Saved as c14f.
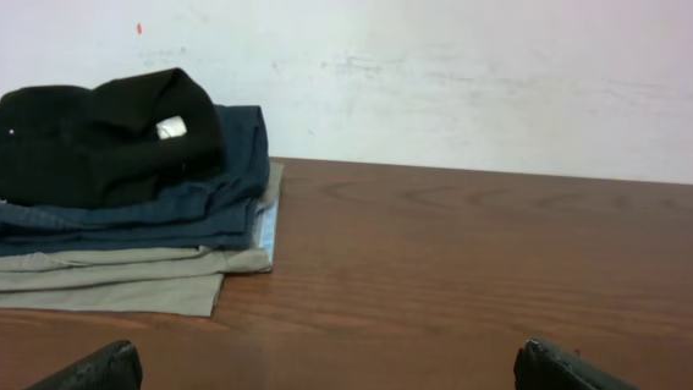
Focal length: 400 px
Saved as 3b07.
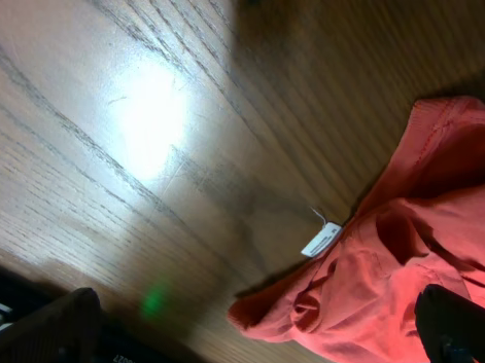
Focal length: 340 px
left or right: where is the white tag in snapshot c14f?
left
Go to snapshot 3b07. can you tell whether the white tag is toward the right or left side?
right
